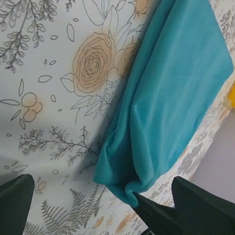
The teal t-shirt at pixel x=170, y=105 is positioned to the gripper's right.
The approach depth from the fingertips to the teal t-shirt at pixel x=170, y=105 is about 10.5 cm.
